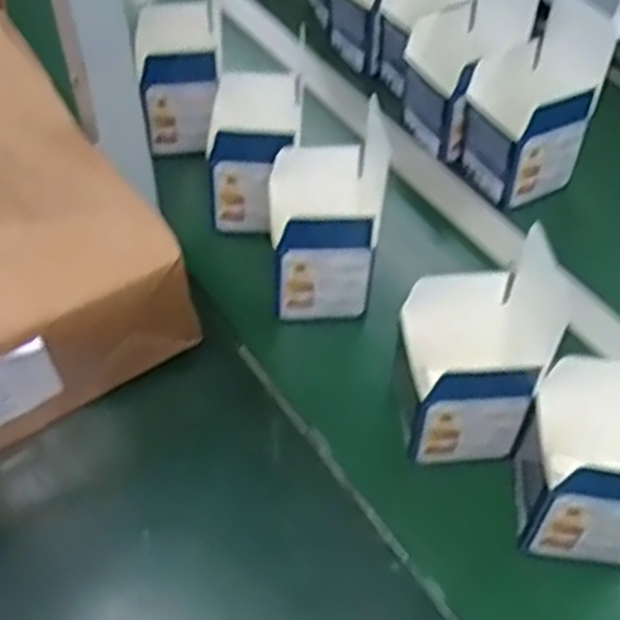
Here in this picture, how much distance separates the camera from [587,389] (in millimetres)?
598

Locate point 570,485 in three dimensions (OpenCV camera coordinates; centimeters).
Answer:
(16.2, 10.9, 54.8)

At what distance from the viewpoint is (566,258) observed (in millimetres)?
888

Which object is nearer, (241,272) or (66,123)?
(66,123)

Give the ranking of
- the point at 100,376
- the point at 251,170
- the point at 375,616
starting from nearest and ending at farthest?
the point at 375,616 → the point at 100,376 → the point at 251,170

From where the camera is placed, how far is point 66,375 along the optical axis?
2.127 feet

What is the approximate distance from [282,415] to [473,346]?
158 millimetres

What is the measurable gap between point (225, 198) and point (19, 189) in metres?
0.186

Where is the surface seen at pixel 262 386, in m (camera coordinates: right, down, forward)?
(-0.039, 0.062, 0.701)

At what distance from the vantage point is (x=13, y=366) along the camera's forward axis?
60.6 cm

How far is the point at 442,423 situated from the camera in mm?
621

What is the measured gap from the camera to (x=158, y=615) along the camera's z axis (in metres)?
0.606

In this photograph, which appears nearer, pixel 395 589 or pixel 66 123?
pixel 395 589

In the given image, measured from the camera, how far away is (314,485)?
0.643 metres

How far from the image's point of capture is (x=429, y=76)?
805 millimetres

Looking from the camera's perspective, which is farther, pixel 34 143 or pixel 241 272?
pixel 241 272

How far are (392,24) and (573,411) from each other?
46.3cm

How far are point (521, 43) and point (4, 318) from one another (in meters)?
0.513

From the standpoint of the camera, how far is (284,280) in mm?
700

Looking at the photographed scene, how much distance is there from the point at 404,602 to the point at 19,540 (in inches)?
11.00

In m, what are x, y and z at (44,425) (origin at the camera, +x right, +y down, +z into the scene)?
(-0.206, 0.090, 0.669)

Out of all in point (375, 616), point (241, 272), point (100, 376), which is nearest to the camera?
point (375, 616)

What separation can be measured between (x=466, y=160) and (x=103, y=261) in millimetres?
391
